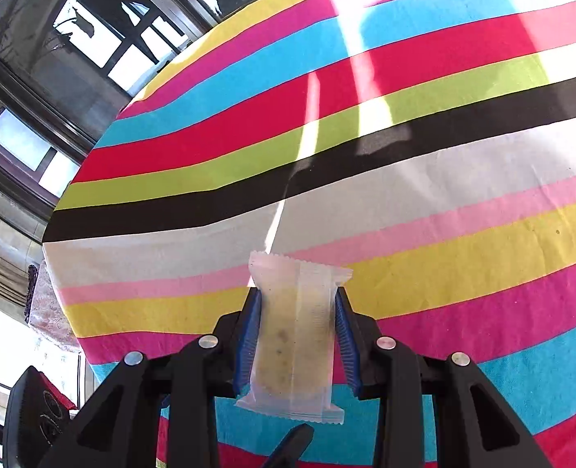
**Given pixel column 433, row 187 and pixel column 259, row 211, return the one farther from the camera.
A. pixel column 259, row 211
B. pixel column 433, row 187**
A

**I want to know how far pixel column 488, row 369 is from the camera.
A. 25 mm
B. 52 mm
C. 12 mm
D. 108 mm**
D

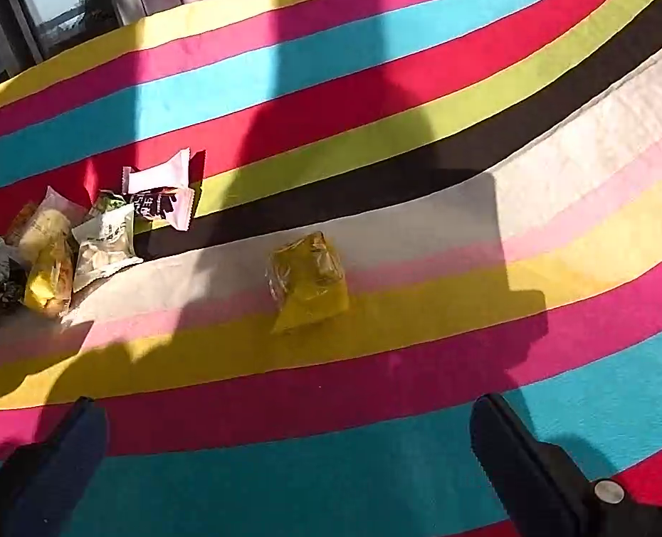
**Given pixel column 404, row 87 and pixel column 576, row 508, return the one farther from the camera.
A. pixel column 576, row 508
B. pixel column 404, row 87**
B

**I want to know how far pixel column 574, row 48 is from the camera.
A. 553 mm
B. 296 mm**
B

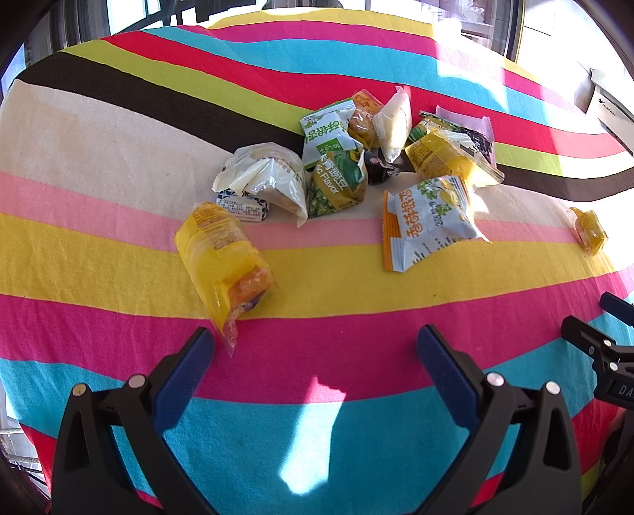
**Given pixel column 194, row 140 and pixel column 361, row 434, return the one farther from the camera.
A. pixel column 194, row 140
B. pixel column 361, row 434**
A

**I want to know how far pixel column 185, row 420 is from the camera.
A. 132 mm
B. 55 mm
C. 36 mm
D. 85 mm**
D

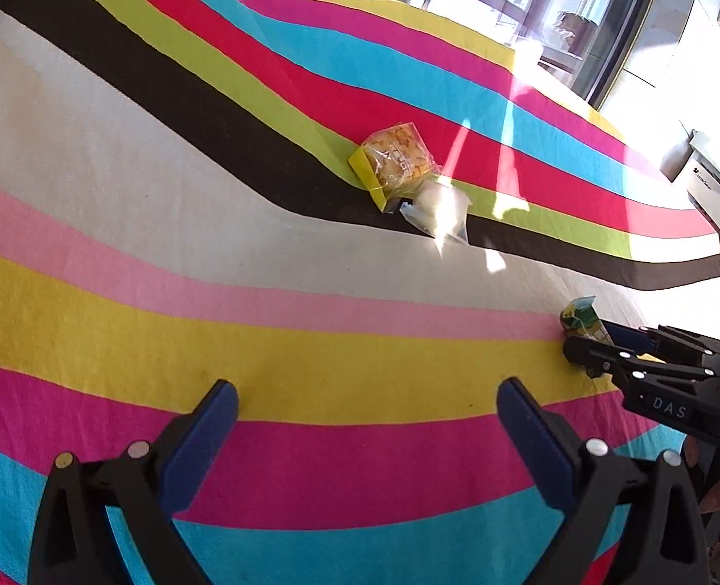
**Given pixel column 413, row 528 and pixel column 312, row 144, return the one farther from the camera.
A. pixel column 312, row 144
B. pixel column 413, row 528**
A

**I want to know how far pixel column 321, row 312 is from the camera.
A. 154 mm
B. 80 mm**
A

